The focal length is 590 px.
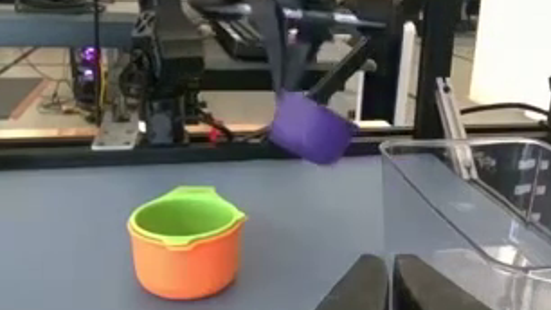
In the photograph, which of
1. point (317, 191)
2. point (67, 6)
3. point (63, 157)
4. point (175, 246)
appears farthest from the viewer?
point (67, 6)

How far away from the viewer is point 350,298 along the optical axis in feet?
0.27

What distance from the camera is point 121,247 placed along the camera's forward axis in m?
0.52

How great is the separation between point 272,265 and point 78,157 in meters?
0.34

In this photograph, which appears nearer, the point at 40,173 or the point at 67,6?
the point at 40,173

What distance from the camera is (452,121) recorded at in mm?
748

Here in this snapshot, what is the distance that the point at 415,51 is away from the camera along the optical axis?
77.4 cm

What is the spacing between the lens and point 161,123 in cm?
73.3

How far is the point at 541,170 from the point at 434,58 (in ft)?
0.94

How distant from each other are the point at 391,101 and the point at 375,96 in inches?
1.06

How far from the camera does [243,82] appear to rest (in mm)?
1076

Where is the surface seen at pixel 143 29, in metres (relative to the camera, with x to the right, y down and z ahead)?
(-0.151, -0.144, 0.701)

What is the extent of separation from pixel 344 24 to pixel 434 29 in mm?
275

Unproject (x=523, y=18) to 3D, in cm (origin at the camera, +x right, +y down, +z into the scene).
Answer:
(151.0, -83.0, 344.4)

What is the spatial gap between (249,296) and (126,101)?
1.368 feet

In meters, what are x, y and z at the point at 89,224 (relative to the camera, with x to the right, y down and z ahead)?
(-0.174, 0.066, 0.569)

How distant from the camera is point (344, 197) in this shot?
0.64m

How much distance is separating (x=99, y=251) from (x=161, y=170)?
8.15 inches

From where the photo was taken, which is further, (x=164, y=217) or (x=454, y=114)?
(x=454, y=114)

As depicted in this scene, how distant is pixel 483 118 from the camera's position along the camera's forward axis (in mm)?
916

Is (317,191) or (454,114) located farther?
(454,114)

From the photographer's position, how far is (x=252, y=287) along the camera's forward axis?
459mm

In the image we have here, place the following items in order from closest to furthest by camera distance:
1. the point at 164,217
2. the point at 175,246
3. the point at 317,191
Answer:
the point at 175,246, the point at 164,217, the point at 317,191
